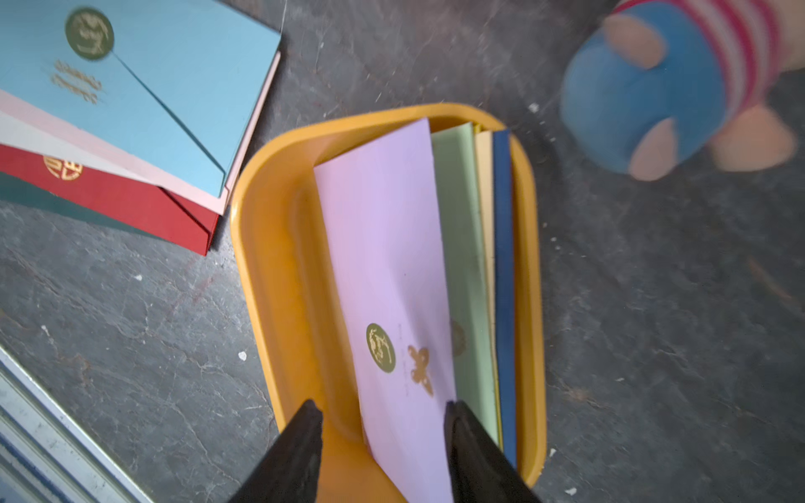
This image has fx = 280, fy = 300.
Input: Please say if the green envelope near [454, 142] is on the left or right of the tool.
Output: right
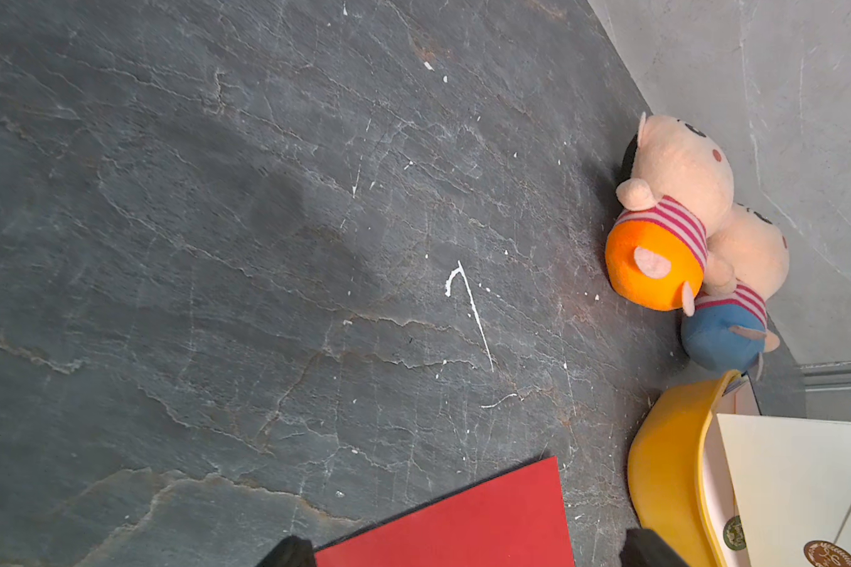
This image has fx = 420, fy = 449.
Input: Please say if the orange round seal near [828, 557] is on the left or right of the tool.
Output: right
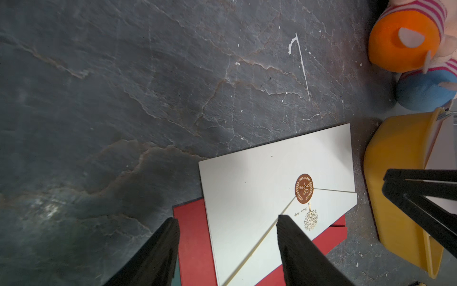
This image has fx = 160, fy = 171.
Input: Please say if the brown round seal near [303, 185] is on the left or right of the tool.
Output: right
